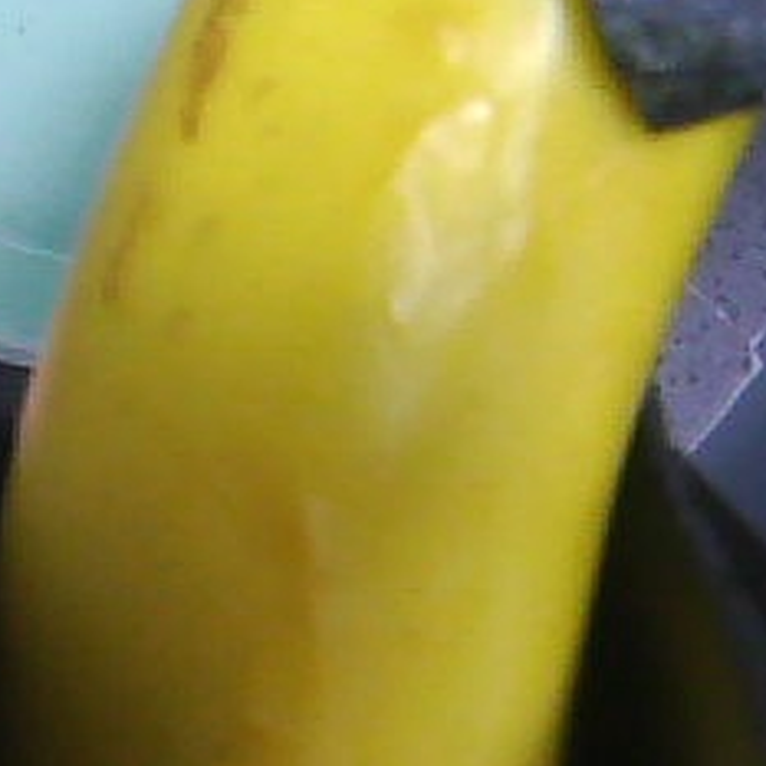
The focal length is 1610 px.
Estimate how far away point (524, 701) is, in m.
0.098
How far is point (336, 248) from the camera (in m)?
0.091
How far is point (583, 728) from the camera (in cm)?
10.9
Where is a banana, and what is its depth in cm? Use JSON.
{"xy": [392, 244], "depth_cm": 9.1}
